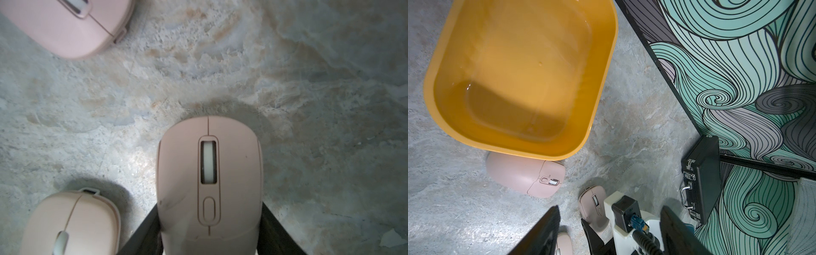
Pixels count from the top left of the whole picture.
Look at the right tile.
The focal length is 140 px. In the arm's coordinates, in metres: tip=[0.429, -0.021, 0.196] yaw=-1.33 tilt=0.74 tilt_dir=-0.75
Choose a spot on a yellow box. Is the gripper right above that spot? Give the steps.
Yellow box: pixel (451, 55)
Spot straight below the gripper: (547, 158)
Offset right in the image ~ -0.088 m
Offset up in the image ~ 0.113 m
Image right, in the arm's axes = (cos(yaw), sin(yaw)) = (cos(-1.33), sin(-1.33)) = (0.238, -0.971)
Image up, in the arm's axes = (-sin(yaw), cos(yaw)) = (0.971, 0.238)
Move = offset right * image right + offset up * image up = -0.088 * (0.238, -0.971) + 0.113 * (0.971, 0.238) = (0.089, 0.112) m
Target = tip + move = (0.429, -0.021) + (0.089, 0.112) = (0.518, 0.091) m
Distance to move = sqrt(0.089**2 + 0.112**2) = 0.143 m
Lined up (within 0.02 m)? 0.143 >= 0.02, so no
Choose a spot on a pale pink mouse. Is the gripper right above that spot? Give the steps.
Pale pink mouse: pixel (593, 203)
Spot straight below the gripper: (547, 158)
Offset right in the image ~ 0.087 m
Offset up in the image ~ -0.105 m
Image right, in the arm's axes = (cos(yaw), sin(yaw)) = (cos(-1.33), sin(-1.33)) = (0.238, -0.971)
Image up, in the arm's axes = (-sin(yaw), cos(yaw)) = (0.971, 0.238)
Move = offset right * image right + offset up * image up = 0.087 * (0.238, -0.971) + (-0.105) * (0.971, 0.238) = (-0.081, -0.109) m
Target = tip + move = (0.429, -0.021) + (-0.081, -0.109) = (0.348, -0.130) m
Distance to move = sqrt((-0.081)**2 + (-0.109)**2) = 0.136 m
Lined up (within 0.02 m)? 0.136 >= 0.02, so no
